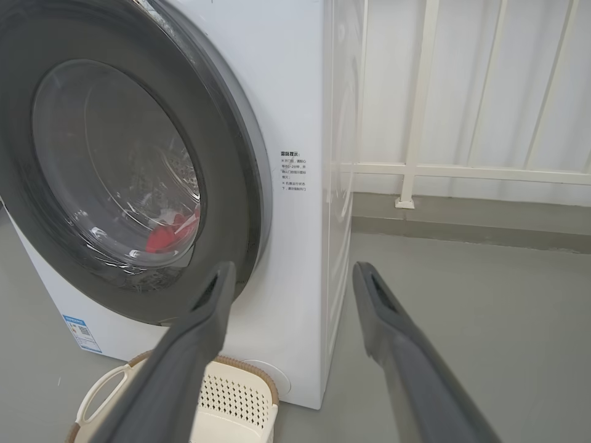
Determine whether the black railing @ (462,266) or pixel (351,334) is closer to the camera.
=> Not visible.
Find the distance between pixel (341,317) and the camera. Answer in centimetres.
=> 77.8cm.
